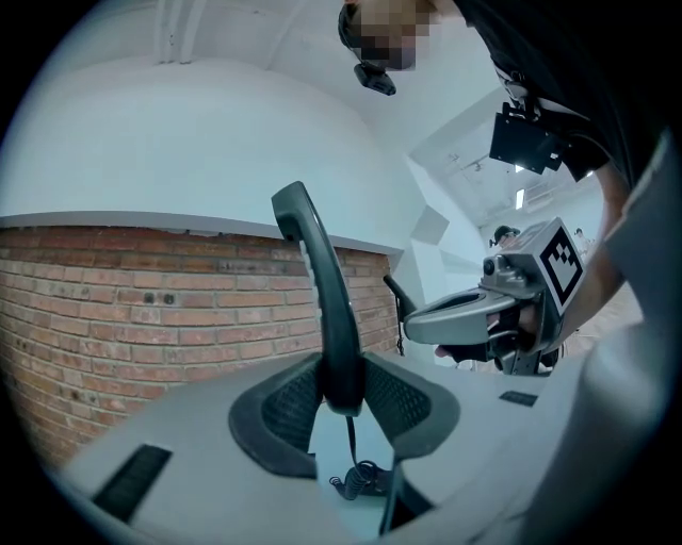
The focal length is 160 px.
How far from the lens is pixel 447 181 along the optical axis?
2421 mm

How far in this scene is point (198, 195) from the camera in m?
0.36

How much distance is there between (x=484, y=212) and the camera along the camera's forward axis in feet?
10.95

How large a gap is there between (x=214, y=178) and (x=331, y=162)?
0.57m

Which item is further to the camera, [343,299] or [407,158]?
[407,158]

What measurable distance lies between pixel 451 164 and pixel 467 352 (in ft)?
10.26

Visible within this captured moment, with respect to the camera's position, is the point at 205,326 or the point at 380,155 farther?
the point at 380,155

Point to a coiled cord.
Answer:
(357,480)

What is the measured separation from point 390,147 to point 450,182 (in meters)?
2.21

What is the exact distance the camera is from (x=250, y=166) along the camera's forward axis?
1.583ft

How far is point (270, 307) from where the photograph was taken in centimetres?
53.7

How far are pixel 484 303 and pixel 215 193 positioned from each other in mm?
640

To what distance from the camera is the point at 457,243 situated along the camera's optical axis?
1.76m

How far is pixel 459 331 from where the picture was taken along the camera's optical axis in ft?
0.35

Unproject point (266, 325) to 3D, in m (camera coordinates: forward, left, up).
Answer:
(0.513, 0.256, -0.186)

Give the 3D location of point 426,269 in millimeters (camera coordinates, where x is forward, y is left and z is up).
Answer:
(908, -517, 11)

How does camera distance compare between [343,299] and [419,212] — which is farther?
[419,212]

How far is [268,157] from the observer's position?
0.53 m
